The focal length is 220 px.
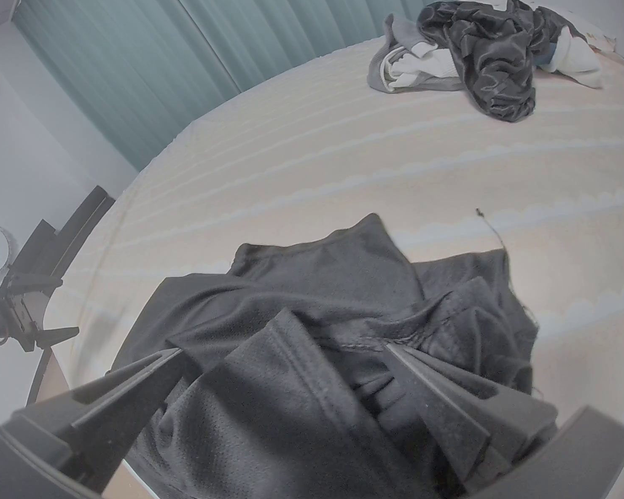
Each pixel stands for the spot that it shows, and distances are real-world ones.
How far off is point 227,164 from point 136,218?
1.016 ft

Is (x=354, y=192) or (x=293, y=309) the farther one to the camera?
(x=354, y=192)

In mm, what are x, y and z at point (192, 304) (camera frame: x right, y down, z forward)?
(-97, 47, 161)

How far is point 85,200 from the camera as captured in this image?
140.7 cm

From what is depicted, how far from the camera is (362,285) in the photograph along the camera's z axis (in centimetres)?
13.3

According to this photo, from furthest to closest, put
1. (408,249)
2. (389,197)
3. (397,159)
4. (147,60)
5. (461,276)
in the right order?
(147,60)
(397,159)
(389,197)
(408,249)
(461,276)

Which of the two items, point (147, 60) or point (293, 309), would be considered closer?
point (293, 309)

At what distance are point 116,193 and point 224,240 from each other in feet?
8.127

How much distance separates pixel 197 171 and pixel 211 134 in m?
0.287

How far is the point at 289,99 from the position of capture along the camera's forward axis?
19.71 inches

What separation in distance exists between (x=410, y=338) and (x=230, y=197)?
27.9 centimetres

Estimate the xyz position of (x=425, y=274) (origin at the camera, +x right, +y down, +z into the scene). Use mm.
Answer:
(69, 16, 128)

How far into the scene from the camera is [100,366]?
0.185 metres

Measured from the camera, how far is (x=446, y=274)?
4.78 inches

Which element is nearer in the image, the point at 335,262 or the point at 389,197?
the point at 335,262

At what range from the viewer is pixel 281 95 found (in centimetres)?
57.8

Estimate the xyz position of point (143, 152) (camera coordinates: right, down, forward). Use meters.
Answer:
(-1.709, -1.011, 1.722)

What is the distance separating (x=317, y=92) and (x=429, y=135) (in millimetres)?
363

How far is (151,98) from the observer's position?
1.269 m

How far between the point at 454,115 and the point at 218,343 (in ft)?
1.102

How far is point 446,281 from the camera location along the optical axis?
119mm

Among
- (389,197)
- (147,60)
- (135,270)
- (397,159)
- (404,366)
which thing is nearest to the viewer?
(404,366)

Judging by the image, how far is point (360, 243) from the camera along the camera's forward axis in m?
0.158
